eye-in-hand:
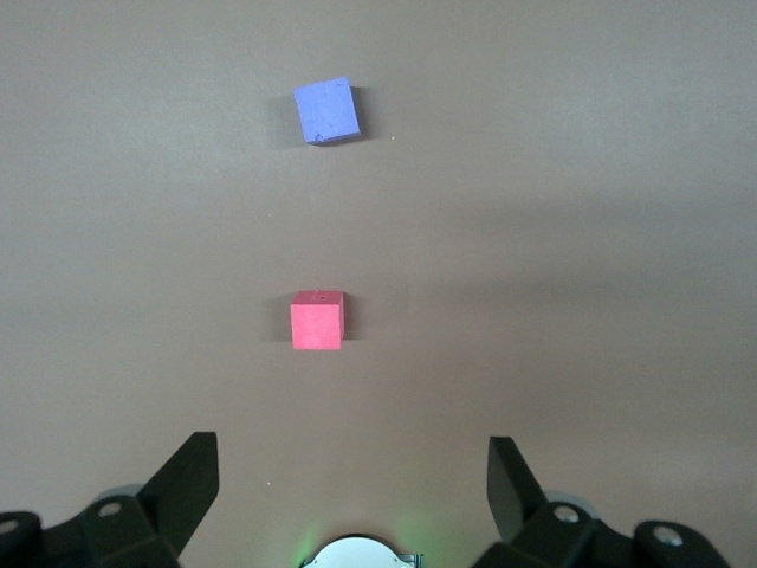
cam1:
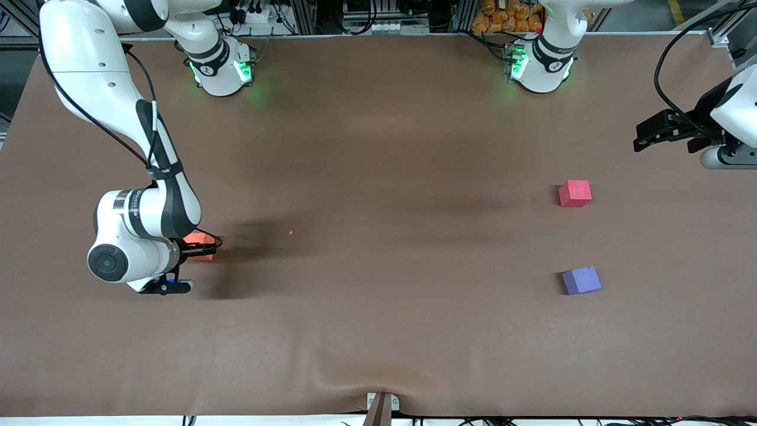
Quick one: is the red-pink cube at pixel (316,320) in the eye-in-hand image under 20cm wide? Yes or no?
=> Yes.
